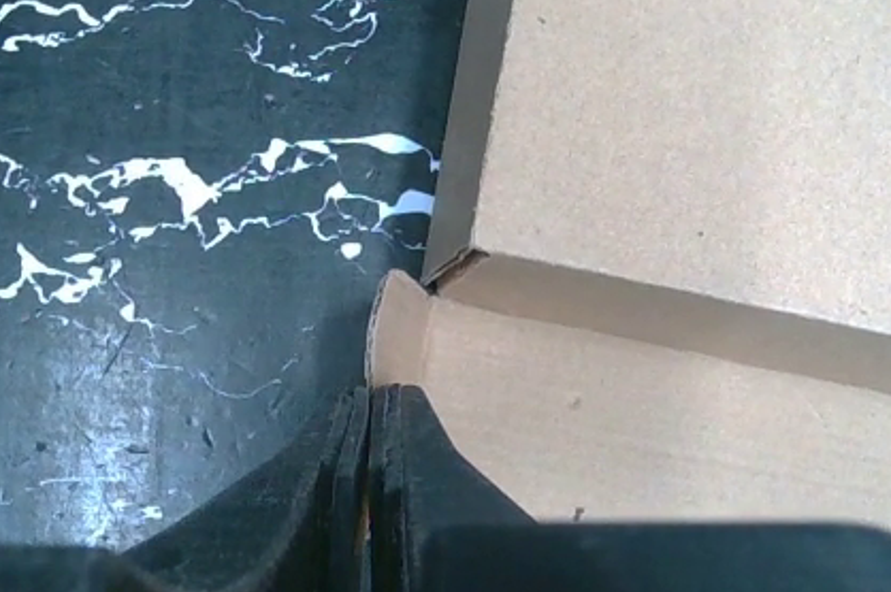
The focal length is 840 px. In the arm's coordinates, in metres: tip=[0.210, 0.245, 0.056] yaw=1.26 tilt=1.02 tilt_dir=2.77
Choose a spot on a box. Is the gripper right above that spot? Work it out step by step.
Box: at (762, 269)
Going straight down, the gripper lands at: (356, 408)
Gap right in the picture ≈ 0.063 m
Gap up in the picture ≈ 0.021 m
Picture right, in the arm's axes = (cos(yaw), sin(yaw)) = (cos(1.26), sin(1.26)) = (0.306, 0.952)
Picture up, in the arm's axes = (-sin(yaw), cos(yaw)) = (-0.952, 0.306)
Move = gap right × picture right + gap up × picture up = 0.063 × (0.306, 0.952) + 0.021 × (-0.952, 0.306) = (-0.001, 0.066) m
New position = tip + move = (0.210, 0.245) + (-0.001, 0.066) = (0.209, 0.311) m
Distance to move = √((-0.001)² + 0.066²) = 0.066 m
Lined up (within 0.02 m)? 0.066 ≥ 0.02, so no
